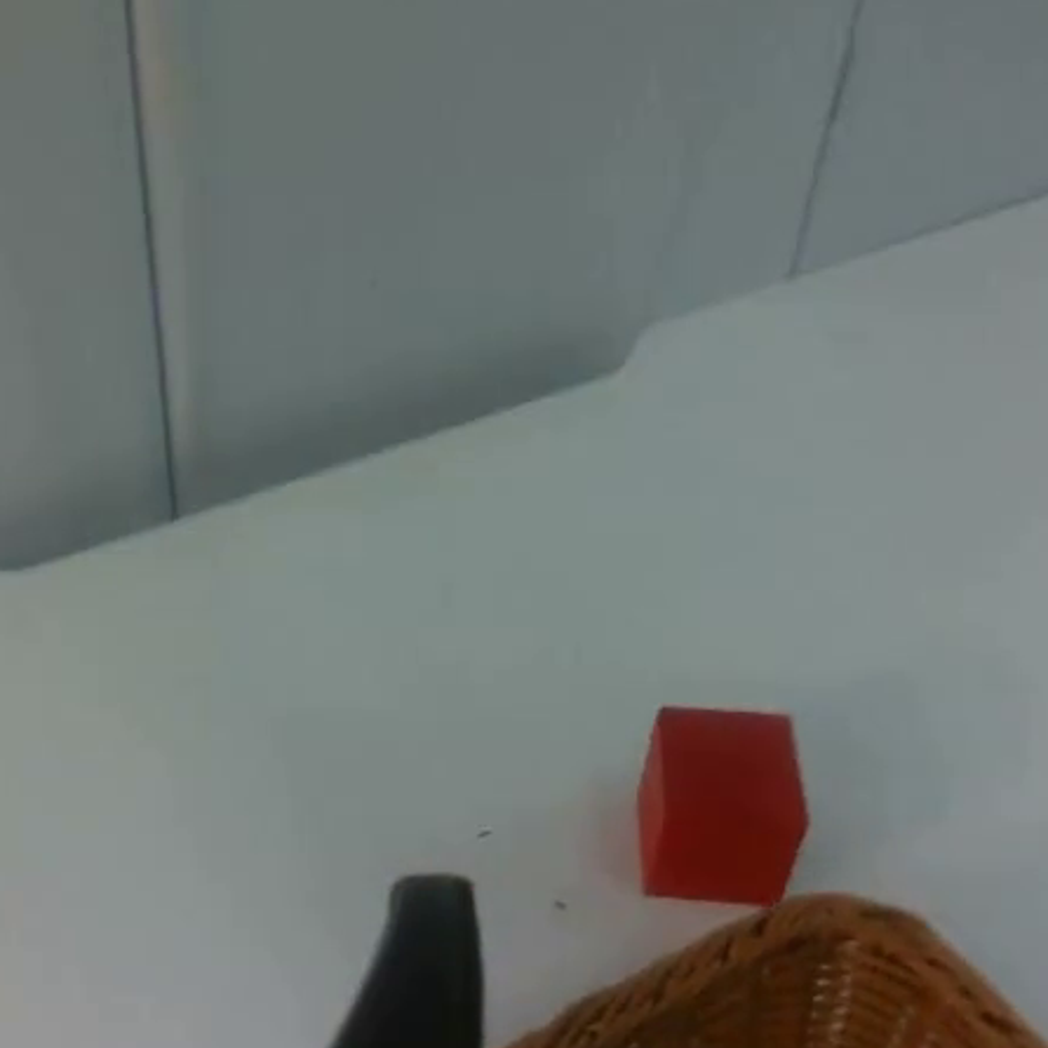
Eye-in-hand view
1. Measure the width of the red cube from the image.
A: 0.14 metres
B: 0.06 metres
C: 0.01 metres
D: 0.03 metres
B
